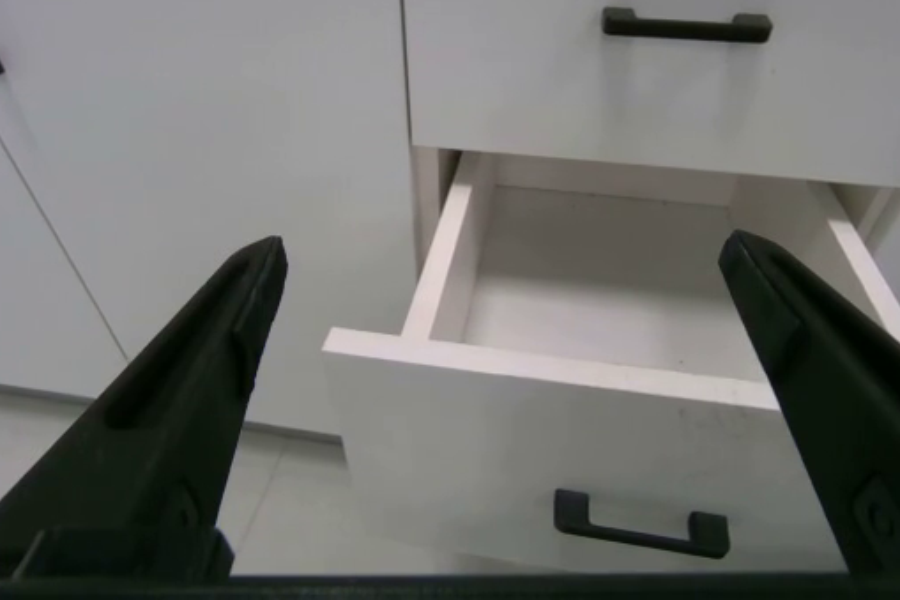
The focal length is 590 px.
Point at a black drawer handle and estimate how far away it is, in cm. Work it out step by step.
Pixel: (748, 27)
Edge pixels: (601, 21), (771, 30)
Span in the image = √((771 - 601)² + (30 - 21)²) = 170 px
Actual span ≈ 10.2 cm
Depth = focal length · actual span / span in the image = 590 · 10.2 / 170 = 35.4 cm
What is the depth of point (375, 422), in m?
0.324
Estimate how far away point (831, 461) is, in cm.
9.5
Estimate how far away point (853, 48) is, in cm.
36.8
